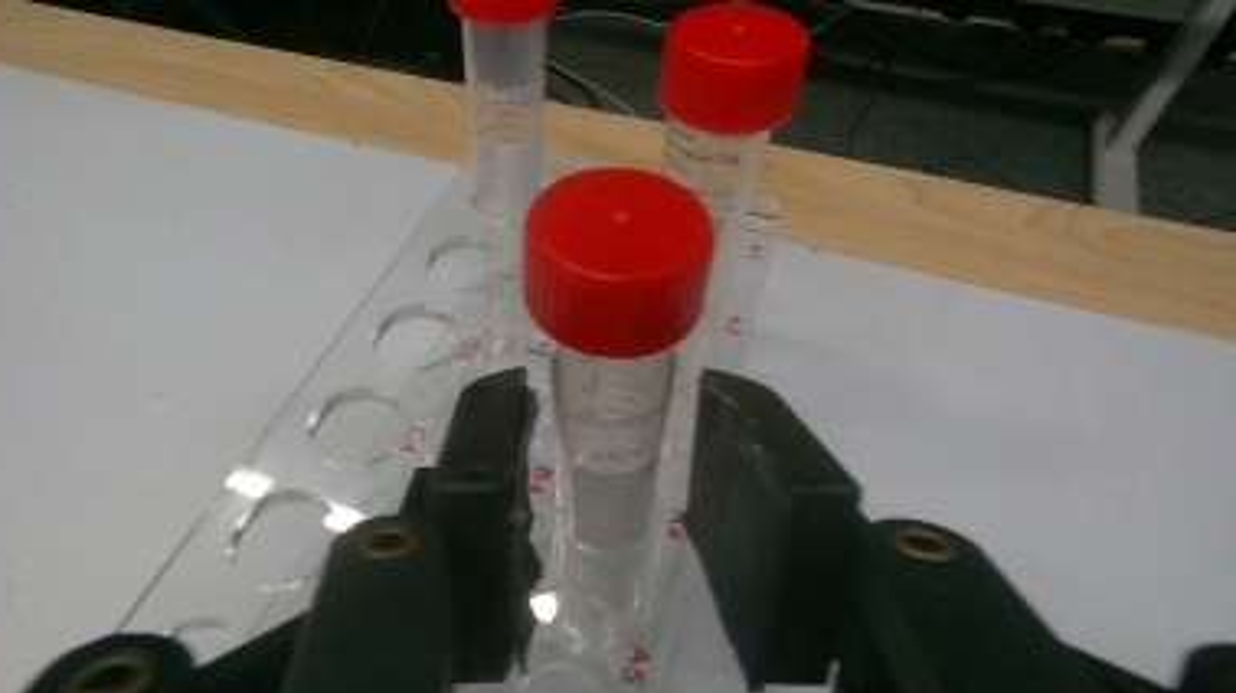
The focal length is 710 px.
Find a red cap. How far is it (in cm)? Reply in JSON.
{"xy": [616, 230], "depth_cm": 7.4}
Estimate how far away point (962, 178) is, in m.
1.31
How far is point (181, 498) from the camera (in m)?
0.20
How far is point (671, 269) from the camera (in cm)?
7.1
